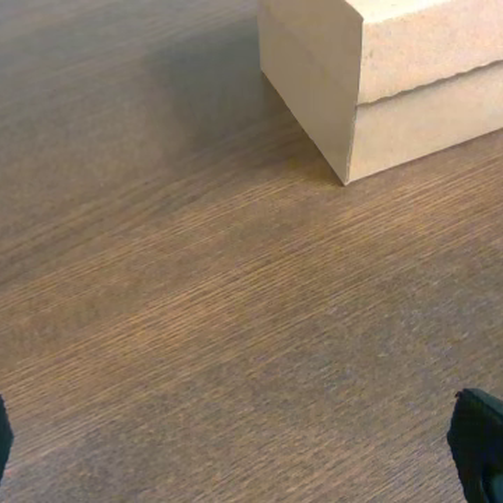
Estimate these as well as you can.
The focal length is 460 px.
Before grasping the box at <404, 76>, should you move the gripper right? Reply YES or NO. YES
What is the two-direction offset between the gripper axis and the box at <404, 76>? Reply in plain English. The sideways and vertical offset from the gripper's axis to the box at <404, 76> is 3.1 inches right and 2.1 inches up.
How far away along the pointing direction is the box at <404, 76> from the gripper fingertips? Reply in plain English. Only counting the approach direction, the box at <404, 76> is forward of the fingertip plane by 6.1 inches.
